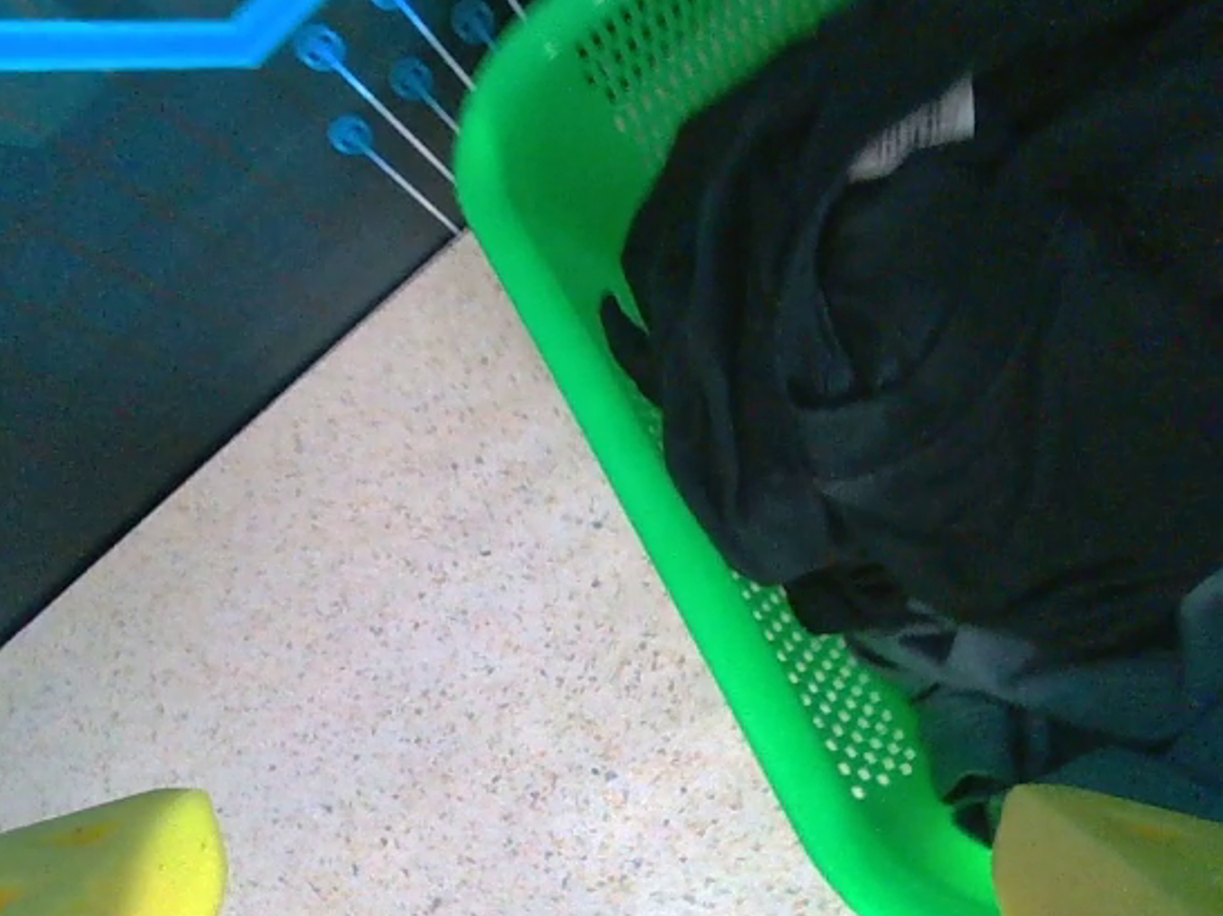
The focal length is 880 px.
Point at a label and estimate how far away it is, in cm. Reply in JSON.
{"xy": [915, 135], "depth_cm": 24.4}
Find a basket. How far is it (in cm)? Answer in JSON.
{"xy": [567, 207], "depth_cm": 35.4}
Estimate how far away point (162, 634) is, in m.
0.493
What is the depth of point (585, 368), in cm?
29.3
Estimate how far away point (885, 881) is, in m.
0.223
